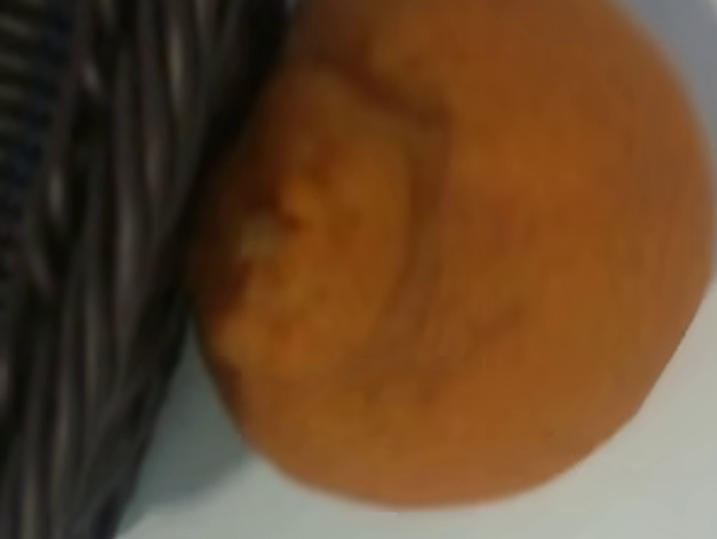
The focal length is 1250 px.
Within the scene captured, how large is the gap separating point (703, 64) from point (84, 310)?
126 millimetres

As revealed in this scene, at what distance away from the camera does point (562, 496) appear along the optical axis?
227 millimetres

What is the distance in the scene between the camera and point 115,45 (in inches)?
4.97

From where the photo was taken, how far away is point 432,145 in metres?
0.156

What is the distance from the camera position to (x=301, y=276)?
15.5 cm

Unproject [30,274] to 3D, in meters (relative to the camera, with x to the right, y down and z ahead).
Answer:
(-0.034, 0.001, 0.130)

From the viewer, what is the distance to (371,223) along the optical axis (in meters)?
0.153

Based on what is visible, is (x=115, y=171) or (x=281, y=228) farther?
(x=281, y=228)

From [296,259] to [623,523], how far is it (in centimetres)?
10.1

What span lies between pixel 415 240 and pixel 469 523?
0.303 ft

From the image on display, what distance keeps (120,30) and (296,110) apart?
0.035m

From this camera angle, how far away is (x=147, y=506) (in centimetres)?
25.3

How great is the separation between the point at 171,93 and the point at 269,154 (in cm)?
3.1

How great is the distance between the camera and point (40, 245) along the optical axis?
0.130 m

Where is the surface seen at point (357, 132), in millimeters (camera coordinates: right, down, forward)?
(0, -17, 153)

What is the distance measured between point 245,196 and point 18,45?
10.3cm

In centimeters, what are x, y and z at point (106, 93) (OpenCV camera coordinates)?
(-2.6, -1.8, 12.7)

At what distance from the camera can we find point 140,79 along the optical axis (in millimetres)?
127

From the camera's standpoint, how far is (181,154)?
0.132 m
